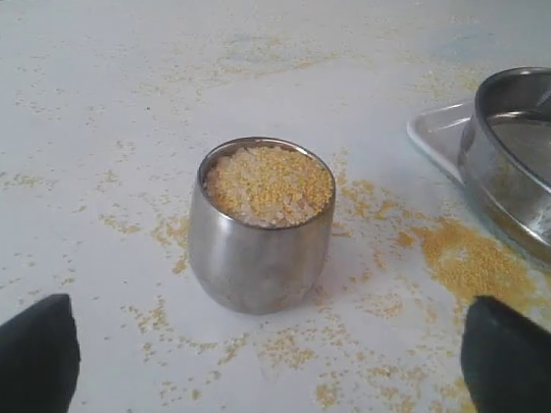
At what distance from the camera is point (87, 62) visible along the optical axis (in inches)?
18.32

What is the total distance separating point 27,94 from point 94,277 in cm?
22.2

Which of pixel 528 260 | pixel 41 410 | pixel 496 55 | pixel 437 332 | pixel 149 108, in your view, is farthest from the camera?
pixel 496 55

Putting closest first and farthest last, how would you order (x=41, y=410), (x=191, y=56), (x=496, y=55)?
1. (x=41, y=410)
2. (x=191, y=56)
3. (x=496, y=55)

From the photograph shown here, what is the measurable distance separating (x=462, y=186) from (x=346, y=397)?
0.197 metres

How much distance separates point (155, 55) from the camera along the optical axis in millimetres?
475

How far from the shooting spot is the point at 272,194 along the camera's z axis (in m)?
0.238

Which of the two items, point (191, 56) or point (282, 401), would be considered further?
point (191, 56)

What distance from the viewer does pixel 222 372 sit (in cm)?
26.0

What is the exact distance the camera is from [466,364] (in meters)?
0.119

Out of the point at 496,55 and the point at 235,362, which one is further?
the point at 496,55

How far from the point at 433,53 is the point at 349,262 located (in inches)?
12.71

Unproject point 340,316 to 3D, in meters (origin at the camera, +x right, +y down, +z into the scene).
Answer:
(0.037, 0.063, 0.288)

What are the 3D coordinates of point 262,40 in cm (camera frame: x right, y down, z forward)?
(-1.3, -17.3, 52.0)

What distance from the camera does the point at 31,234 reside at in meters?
0.318

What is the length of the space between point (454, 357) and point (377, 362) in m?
0.043

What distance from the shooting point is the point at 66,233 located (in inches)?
12.65

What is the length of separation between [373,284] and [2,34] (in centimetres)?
44.2

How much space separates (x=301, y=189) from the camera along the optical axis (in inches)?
9.46

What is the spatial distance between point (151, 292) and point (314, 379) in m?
0.105

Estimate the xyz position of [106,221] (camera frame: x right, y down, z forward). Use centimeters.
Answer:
(-11.2, 1.0, 33.2)

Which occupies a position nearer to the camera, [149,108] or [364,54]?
[149,108]

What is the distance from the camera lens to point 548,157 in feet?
1.317
